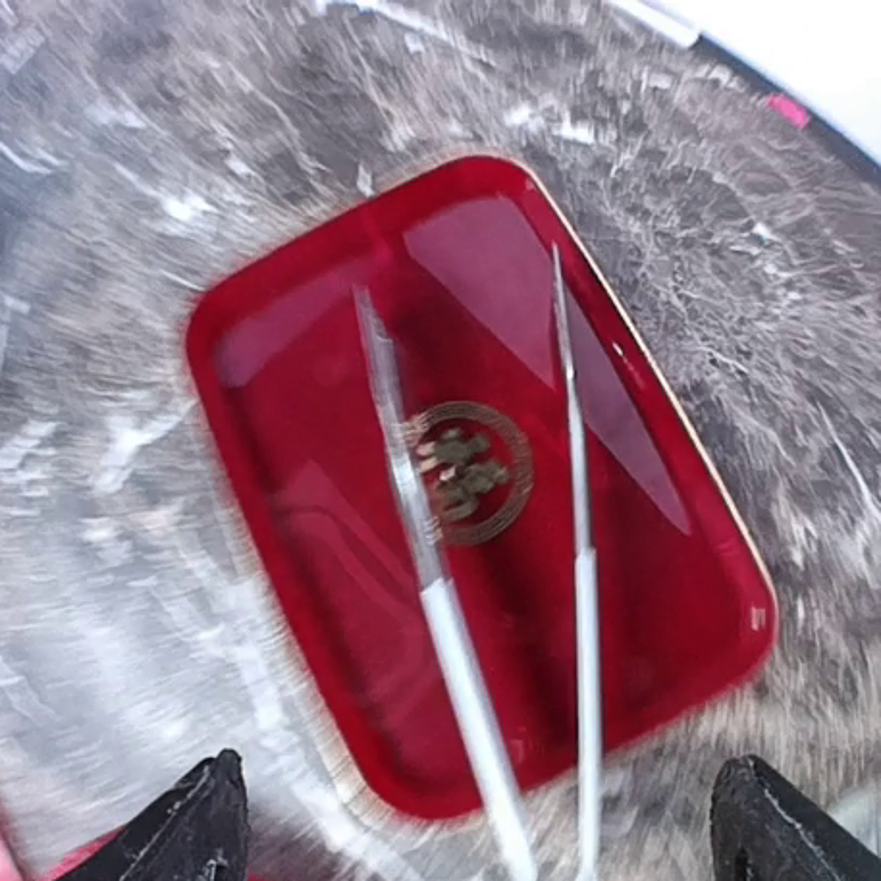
| tool tip to the dark red tray at (450, 251) | 9 inches. |
